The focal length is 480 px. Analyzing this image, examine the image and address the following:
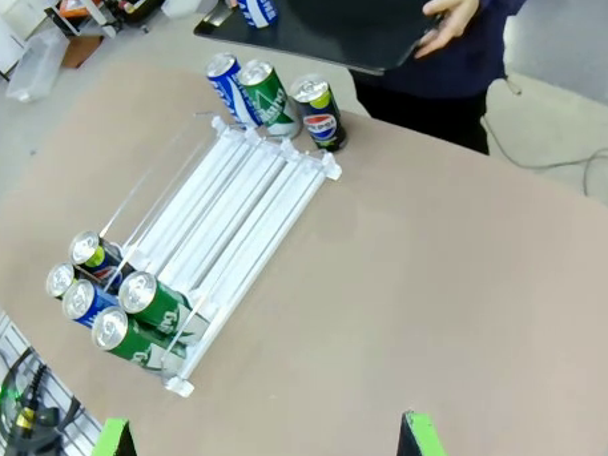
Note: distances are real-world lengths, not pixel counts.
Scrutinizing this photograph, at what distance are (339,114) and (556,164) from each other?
1230mm

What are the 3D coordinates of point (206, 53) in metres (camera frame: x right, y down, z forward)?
(-0.521, -0.966, 2.508)

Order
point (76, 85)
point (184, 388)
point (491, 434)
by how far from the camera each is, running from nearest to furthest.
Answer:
point (491, 434), point (184, 388), point (76, 85)

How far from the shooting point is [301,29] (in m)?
0.645

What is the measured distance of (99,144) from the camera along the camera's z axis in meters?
0.917

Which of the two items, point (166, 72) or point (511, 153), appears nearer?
point (166, 72)

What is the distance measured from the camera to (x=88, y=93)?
1.037 meters

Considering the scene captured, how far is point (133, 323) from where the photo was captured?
1.691ft

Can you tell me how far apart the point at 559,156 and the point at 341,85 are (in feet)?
3.177

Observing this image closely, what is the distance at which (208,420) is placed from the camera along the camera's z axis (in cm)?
56.2

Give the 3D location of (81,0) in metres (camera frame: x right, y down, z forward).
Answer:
(-1.383, -1.485, 2.625)

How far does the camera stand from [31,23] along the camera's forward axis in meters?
3.620

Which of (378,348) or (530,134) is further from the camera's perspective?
(530,134)

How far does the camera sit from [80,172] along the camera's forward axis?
2.925 feet

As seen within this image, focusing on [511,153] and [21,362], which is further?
[511,153]

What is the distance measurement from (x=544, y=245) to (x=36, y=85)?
3377 mm

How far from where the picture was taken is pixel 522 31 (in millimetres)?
1904

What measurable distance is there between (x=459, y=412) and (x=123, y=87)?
921 mm

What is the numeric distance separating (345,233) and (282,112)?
0.683ft

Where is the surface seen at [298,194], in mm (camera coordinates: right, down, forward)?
(-7, -47, 681)

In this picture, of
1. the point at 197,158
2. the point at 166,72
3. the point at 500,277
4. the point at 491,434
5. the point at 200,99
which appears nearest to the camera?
the point at 491,434

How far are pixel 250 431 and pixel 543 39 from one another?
203.7cm

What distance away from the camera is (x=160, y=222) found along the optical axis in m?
0.739
